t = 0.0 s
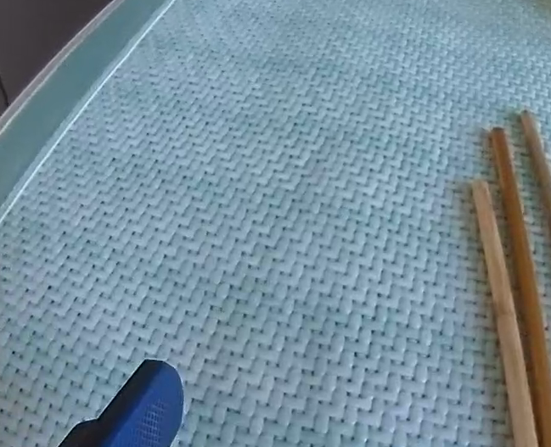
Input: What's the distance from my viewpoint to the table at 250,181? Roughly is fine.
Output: Approximately 21 centimetres.
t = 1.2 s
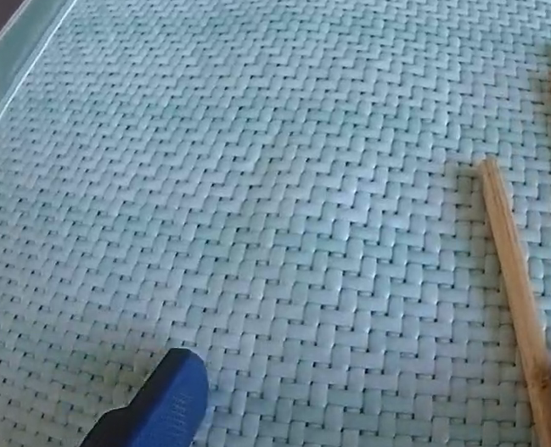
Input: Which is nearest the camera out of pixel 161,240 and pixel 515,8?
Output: Pixel 161,240.
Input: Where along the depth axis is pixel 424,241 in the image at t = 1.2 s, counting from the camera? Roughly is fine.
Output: Approximately 13 centimetres.
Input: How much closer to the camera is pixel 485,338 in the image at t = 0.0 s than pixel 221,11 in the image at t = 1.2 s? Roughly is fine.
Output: 3 centimetres.
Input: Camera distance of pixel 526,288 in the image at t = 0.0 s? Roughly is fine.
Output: Approximately 17 centimetres.
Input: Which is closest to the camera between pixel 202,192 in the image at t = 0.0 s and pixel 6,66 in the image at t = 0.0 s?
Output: Pixel 202,192 in the image at t = 0.0 s.
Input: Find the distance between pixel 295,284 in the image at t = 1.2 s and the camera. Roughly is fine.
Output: Approximately 13 centimetres.
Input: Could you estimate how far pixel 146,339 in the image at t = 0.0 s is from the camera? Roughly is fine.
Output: Approximately 17 centimetres.
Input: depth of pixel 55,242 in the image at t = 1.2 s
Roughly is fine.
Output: Approximately 15 centimetres.
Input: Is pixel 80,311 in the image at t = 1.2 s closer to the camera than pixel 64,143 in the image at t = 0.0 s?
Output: Yes.
